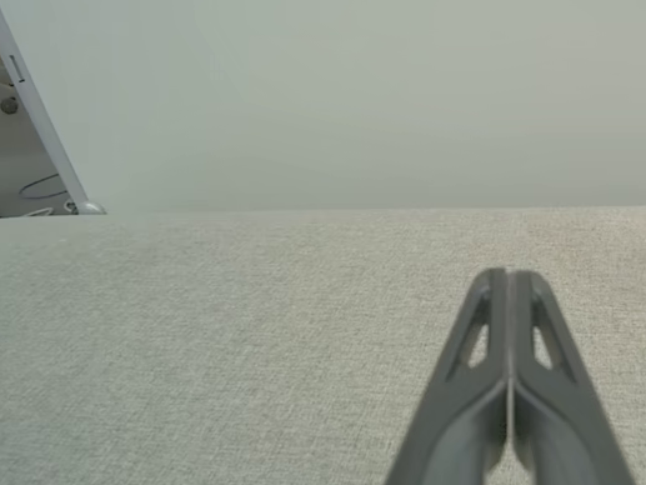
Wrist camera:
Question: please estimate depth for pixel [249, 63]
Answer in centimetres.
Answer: Approx. 74.6 centimetres.

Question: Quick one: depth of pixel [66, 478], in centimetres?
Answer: Approx. 30.9 centimetres.

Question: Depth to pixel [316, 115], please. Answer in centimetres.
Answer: Approx. 74.4 centimetres.

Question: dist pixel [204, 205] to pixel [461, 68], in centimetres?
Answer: Approx. 42.6 centimetres.

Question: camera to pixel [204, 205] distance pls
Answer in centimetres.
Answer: Approx. 90.4 centimetres.

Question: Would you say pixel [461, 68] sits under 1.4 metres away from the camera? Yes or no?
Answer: Yes.

